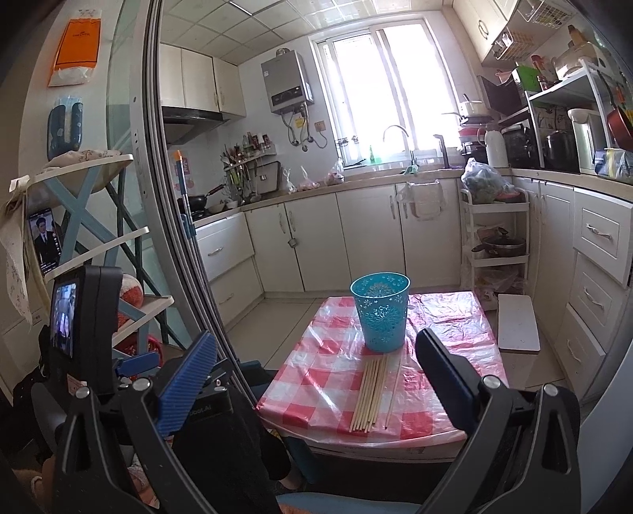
<question>In this image, is pixel <281, 122> over 110 cm away from the camera?
a: No
b: Yes</question>
<answer>b: Yes</answer>
<question>Checking: how far is pixel <358, 82> from my camera right now?
a: 95 cm
b: 163 cm</question>
<answer>b: 163 cm</answer>
<question>Camera-to-pixel <331, 142> range?
a: 273 cm
b: 125 cm
c: 184 cm
d: 84 cm</question>
<answer>c: 184 cm</answer>
<question>Any idea how far pixel <175, 238> is from pixel <243, 142>?
a: 542 cm
b: 189 cm
c: 918 cm
d: 320 cm</question>
<answer>b: 189 cm</answer>
<question>If I'm looking through this camera, how far away is pixel <175, 238>?
a: 25 cm
b: 55 cm</question>
<answer>b: 55 cm</answer>
<question>Estimate the distance that separates pixel <358, 82> and pixel <331, 142>.
a: 63 cm
b: 104 cm</question>
<answer>a: 63 cm</answer>
<question>What is the distance between pixel <262, 154> and pixel <281, 122>, measured point to point?
a: 16 cm
b: 76 cm
c: 35 cm
d: 165 cm</question>
<answer>c: 35 cm</answer>
